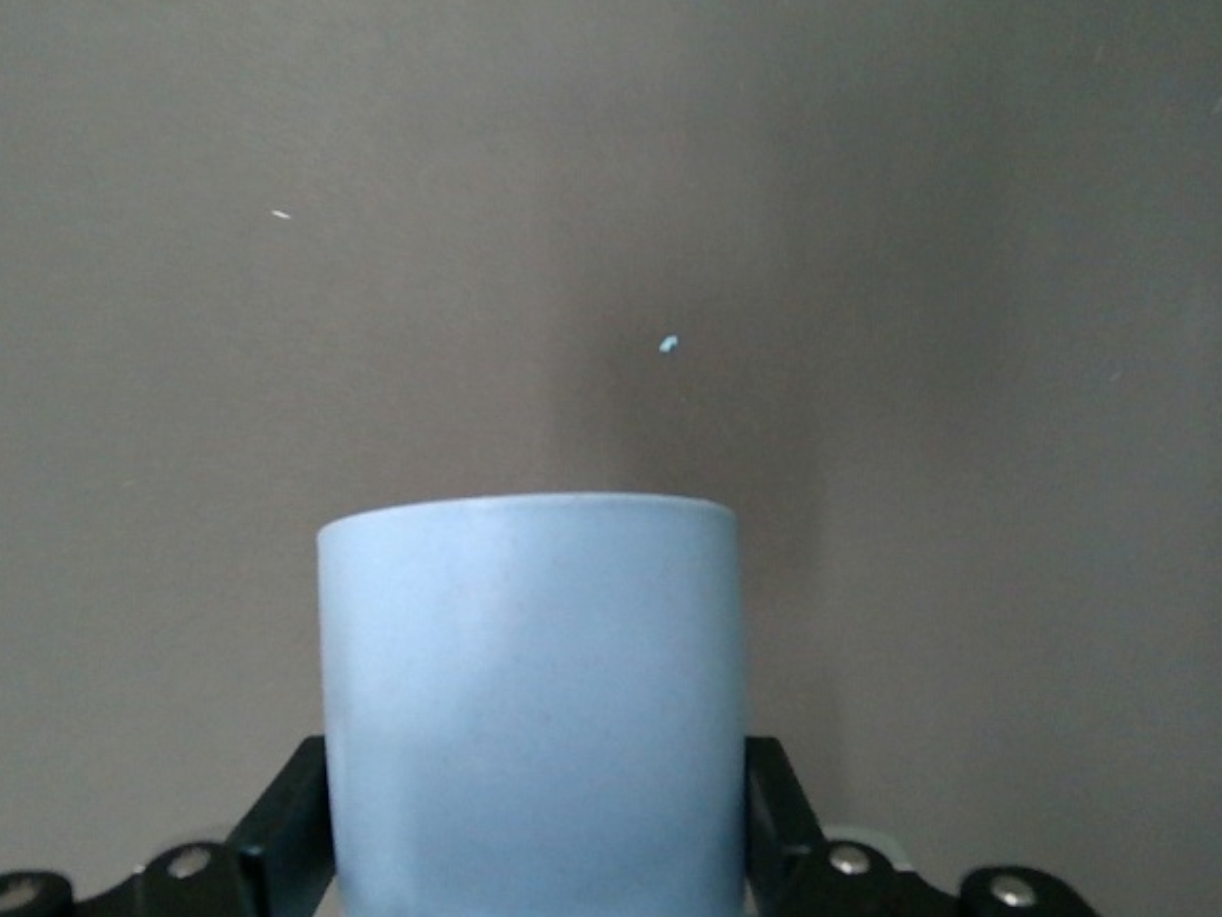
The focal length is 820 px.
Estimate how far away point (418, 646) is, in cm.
11.2
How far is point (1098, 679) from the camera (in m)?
0.300
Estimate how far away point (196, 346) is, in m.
0.300
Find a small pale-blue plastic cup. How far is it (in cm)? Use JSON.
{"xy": [531, 652], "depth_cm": 10.9}
